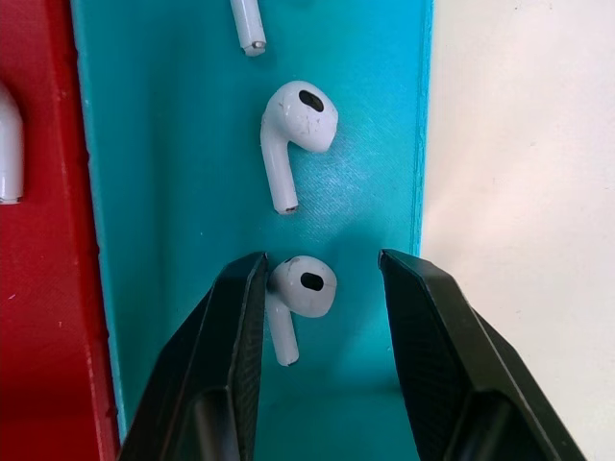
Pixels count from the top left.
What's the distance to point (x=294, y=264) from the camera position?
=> Its depth is about 10.4 cm.
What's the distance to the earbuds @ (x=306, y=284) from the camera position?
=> Its depth is about 10.3 cm.
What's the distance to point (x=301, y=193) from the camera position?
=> Its depth is about 10.6 cm.
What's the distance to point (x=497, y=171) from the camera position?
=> Its depth is about 12.3 cm.
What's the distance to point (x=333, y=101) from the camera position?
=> Its depth is about 10.2 cm.
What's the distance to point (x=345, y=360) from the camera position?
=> Its depth is about 10.7 cm.
